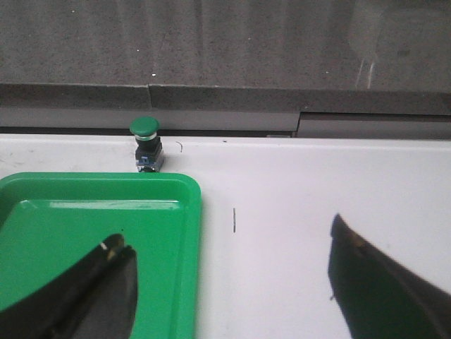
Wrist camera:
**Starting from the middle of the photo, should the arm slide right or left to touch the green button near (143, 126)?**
left

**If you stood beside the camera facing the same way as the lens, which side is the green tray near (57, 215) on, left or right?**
left

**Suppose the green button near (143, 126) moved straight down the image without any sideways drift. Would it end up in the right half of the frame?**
no

